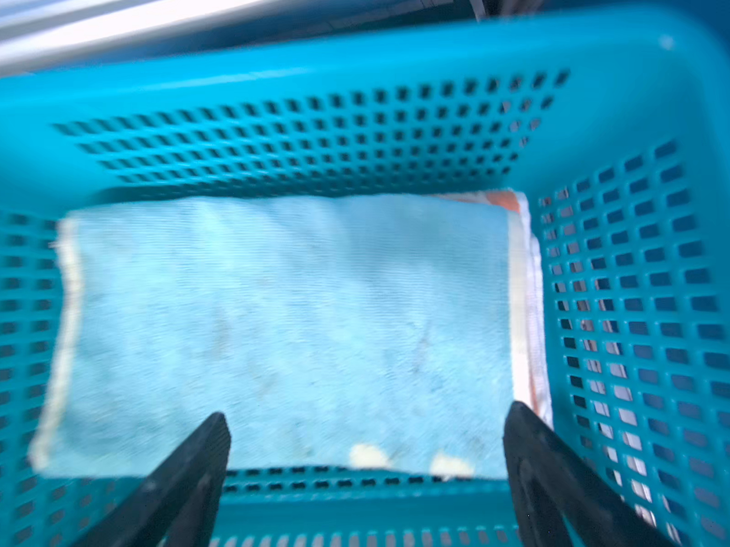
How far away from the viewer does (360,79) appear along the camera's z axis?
12.8 centimetres

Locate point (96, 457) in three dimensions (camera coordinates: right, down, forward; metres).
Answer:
(-0.138, 0.089, 0.158)

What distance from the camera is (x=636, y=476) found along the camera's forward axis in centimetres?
15.9

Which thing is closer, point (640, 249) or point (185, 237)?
point (640, 249)

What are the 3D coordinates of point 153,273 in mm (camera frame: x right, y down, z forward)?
(-122, -1, 172)

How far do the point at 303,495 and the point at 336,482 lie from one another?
0.073 ft

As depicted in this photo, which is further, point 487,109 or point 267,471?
point 267,471

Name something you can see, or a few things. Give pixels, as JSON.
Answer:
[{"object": "orange towel", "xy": [506, 202]}]

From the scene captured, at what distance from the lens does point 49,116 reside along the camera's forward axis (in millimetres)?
133

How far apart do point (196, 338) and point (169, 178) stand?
0.301 feet

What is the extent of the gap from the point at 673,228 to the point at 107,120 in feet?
0.843

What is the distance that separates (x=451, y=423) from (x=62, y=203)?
0.243 m

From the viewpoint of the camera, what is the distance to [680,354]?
0.139m

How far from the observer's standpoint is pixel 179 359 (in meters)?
0.171

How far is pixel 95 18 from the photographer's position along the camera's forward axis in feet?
0.538

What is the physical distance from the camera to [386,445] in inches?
6.49

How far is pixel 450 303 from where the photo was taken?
0.159m

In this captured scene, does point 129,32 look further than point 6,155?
Yes
